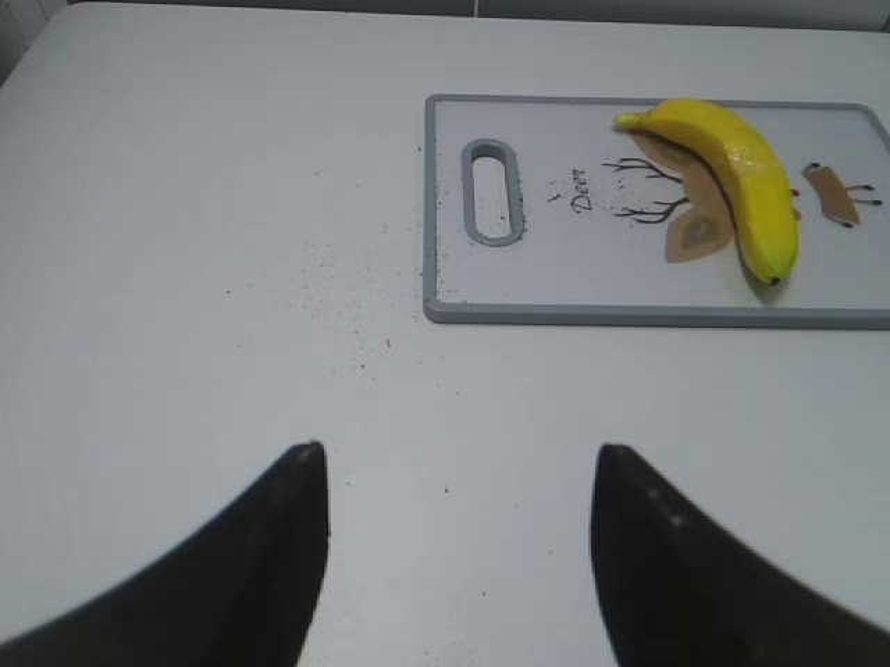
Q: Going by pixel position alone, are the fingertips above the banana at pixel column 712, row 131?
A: no
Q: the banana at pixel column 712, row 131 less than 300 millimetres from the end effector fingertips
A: no
